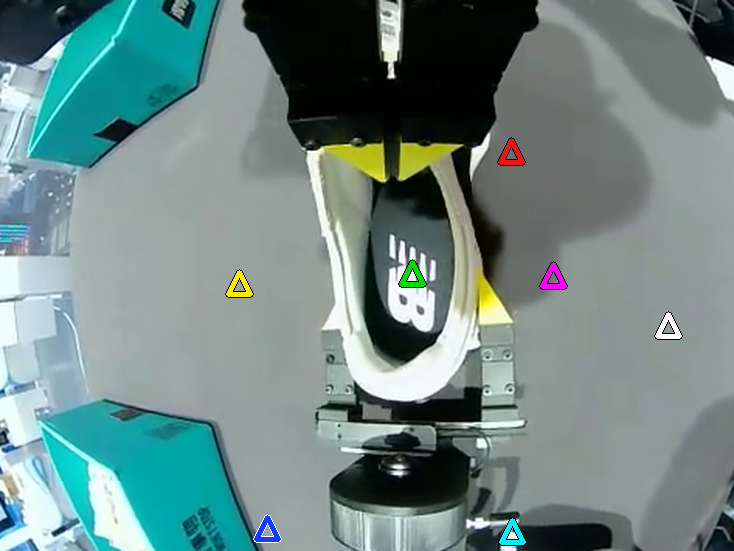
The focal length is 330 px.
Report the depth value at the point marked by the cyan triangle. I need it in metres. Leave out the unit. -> 0.146
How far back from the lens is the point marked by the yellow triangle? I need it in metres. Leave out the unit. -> 0.295
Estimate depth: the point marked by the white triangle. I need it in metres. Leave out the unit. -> 0.186
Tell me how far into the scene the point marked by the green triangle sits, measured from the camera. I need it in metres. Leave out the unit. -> 0.206
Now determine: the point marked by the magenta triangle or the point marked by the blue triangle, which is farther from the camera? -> point marked by the blue triangle
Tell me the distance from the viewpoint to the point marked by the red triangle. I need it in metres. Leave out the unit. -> 0.227
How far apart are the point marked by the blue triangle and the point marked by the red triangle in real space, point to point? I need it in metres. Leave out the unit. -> 0.469
